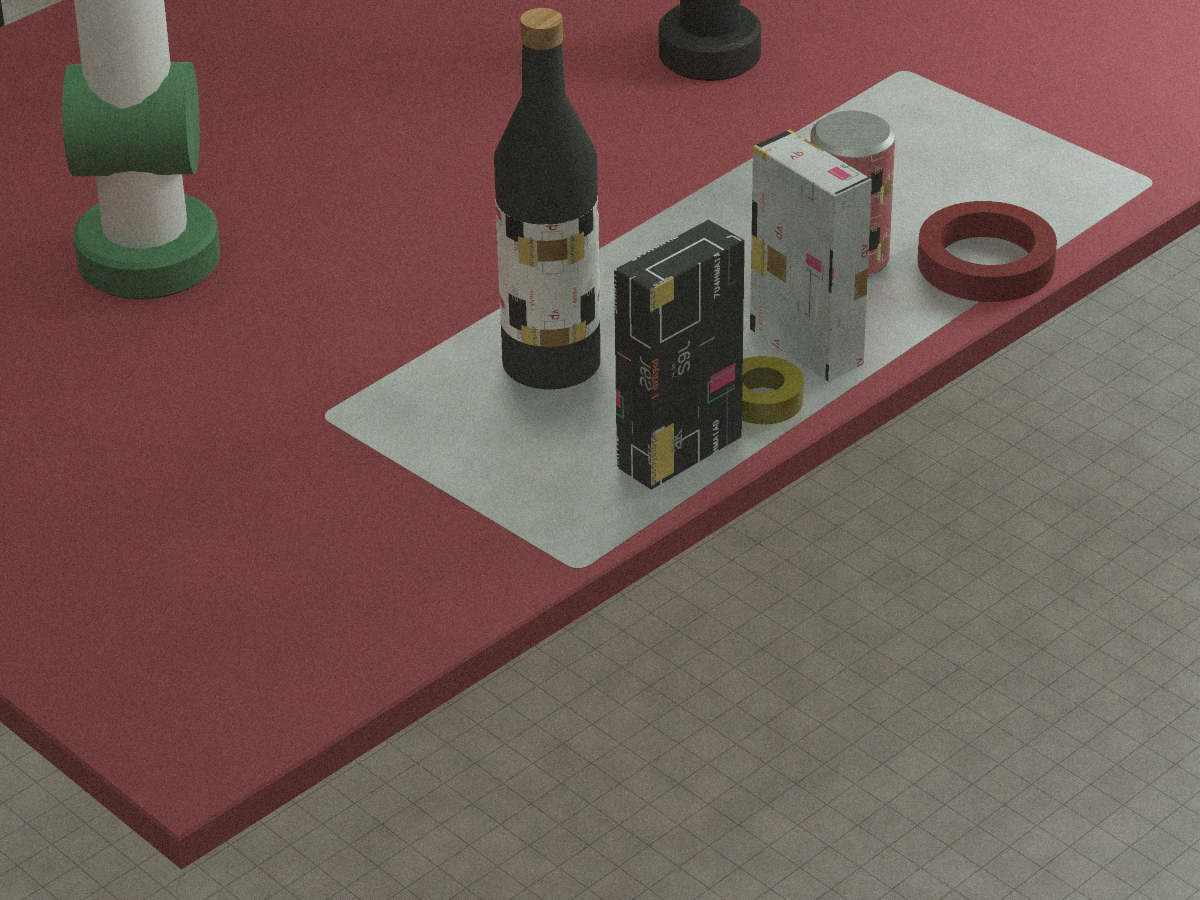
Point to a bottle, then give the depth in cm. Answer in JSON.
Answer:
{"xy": [547, 223], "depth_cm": 234.4}

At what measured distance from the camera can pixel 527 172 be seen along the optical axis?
7.620 ft

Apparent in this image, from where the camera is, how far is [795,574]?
3666 millimetres

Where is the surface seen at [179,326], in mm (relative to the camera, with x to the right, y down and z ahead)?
(-330, -97, 2511)

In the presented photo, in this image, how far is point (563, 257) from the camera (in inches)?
93.07

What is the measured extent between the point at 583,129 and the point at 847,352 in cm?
27.4

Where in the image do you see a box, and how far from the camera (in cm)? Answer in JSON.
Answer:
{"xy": [679, 353], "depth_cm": 228.3}

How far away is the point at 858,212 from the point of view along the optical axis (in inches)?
92.96

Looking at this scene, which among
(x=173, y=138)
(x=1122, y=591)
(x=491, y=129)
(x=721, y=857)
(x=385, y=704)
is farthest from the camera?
(x=1122, y=591)

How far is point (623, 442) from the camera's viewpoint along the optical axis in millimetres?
2335

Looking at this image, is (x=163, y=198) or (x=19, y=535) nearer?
(x=19, y=535)

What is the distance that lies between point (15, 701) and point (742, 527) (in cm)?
167.3

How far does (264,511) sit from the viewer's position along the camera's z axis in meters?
2.32

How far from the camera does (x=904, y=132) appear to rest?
2.72 meters

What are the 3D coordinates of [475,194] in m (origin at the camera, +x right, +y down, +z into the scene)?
(-0.104, -0.212, 2.656)

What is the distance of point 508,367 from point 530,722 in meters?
1.09

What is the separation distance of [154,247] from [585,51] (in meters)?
0.49

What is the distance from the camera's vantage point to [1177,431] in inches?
152.41

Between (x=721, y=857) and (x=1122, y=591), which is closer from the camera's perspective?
(x=721, y=857)
